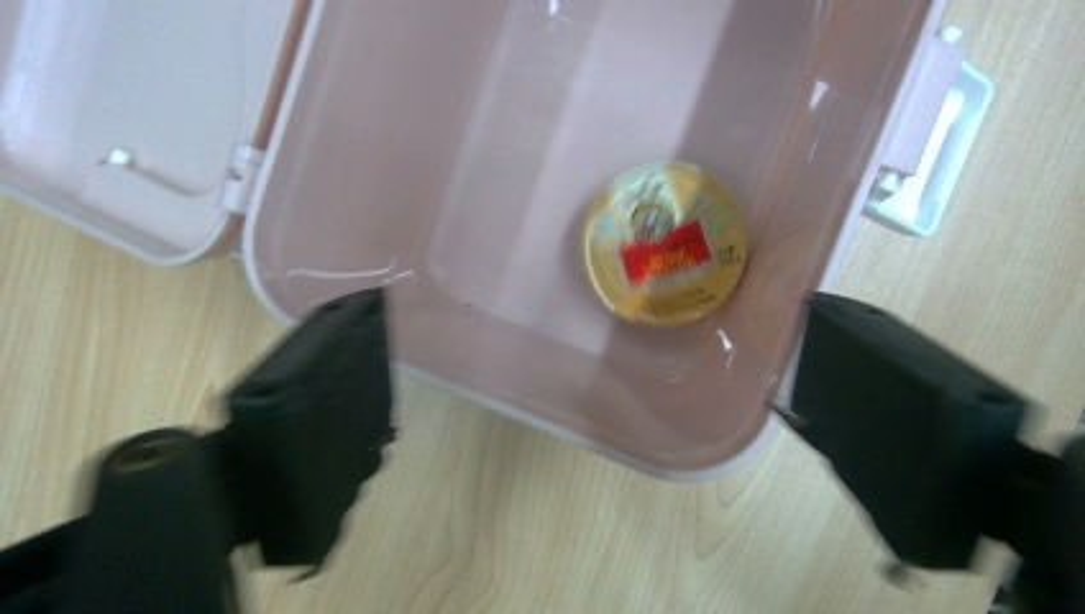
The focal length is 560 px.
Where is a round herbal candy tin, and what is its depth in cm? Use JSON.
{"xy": [664, 226], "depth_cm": 25.2}
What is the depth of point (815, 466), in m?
0.260
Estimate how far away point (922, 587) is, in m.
0.255
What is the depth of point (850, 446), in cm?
8.3
